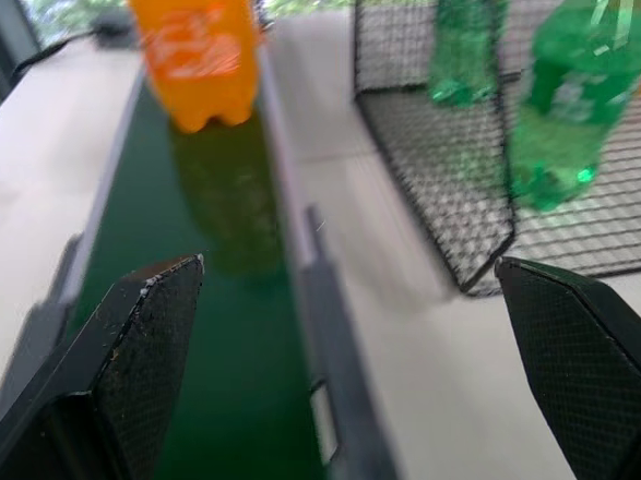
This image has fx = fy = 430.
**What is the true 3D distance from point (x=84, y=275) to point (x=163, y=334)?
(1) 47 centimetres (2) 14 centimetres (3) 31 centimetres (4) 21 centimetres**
(2)

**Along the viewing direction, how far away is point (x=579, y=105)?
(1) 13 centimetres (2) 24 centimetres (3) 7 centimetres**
(2)

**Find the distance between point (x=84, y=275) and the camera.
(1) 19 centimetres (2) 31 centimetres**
(1)

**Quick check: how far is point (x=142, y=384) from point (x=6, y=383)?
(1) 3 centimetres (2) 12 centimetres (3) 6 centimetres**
(2)

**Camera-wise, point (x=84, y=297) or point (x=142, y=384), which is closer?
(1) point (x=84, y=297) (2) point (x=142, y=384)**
(2)

